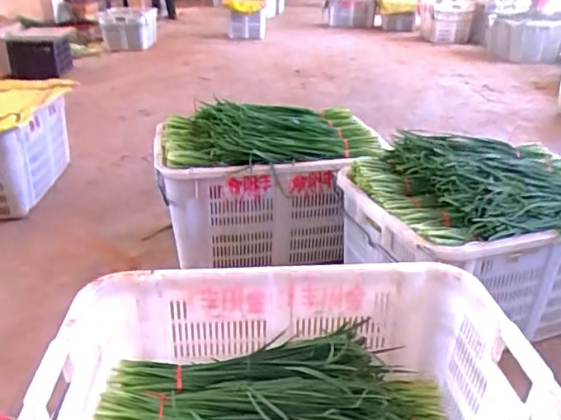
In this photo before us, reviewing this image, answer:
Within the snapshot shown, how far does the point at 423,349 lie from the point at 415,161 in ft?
1.623

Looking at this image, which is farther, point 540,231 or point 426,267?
point 540,231

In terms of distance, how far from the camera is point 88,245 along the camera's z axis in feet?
5.898

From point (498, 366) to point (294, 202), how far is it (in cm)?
79.2

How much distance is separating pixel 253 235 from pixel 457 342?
2.452 feet

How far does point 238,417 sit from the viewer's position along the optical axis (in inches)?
32.58

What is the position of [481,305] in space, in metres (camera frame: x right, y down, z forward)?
(0.336, 0.161, 0.857)

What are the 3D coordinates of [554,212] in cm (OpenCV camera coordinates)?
(61.6, 0.5, 115.1)

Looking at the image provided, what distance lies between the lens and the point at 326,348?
960mm

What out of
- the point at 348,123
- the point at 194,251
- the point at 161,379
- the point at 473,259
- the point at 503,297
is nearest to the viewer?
the point at 161,379

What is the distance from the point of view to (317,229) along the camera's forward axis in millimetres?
1586

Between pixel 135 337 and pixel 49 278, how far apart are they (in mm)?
799

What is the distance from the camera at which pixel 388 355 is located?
101.5cm

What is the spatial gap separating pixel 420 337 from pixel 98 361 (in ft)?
1.975

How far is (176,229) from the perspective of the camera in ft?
4.894

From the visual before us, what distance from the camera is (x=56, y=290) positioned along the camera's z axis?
155.1 cm

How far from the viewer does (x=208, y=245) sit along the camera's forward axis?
1511mm

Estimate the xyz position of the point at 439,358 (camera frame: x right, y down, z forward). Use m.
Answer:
(0.307, 0.288, 0.990)

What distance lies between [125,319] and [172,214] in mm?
562

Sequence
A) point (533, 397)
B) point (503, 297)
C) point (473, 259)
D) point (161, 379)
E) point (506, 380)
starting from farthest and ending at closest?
point (503, 297)
point (473, 259)
point (161, 379)
point (506, 380)
point (533, 397)

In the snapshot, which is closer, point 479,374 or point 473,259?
point 479,374

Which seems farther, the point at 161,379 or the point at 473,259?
the point at 473,259

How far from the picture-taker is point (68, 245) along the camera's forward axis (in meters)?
1.794
